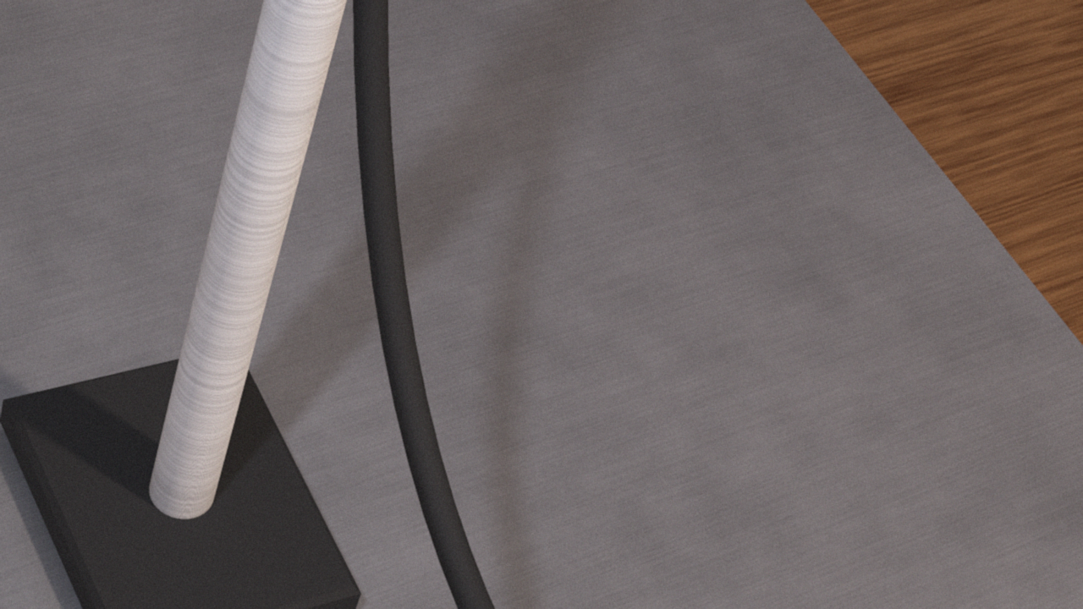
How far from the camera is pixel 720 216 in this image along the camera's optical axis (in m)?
1.00

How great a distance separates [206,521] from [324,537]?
36mm

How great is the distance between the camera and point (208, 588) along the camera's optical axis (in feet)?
2.72

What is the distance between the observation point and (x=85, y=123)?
0.95m

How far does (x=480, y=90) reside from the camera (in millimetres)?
1007

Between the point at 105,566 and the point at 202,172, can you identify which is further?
the point at 202,172

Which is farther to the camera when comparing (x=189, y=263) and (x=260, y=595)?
(x=189, y=263)

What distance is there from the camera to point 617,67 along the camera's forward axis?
1.03 meters

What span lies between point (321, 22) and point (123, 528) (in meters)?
0.21

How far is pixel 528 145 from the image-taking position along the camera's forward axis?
996 mm

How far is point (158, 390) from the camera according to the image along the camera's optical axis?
2.851ft

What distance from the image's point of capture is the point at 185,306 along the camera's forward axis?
91.2 cm

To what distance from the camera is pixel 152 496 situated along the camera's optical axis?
0.84 metres

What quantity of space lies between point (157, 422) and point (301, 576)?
0.07 m

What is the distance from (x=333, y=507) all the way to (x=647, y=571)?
10.2 centimetres

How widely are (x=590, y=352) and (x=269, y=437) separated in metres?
0.13

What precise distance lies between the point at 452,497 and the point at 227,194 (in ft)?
0.36

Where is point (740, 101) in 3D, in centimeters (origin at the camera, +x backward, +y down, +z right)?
(-103.6, -7.5, 7.4)

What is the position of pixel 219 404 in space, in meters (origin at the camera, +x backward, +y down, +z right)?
(-0.799, 0.029, -0.092)

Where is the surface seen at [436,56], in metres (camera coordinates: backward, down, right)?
(-1.012, -0.090, -0.038)

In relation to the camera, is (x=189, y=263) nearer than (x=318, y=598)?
No
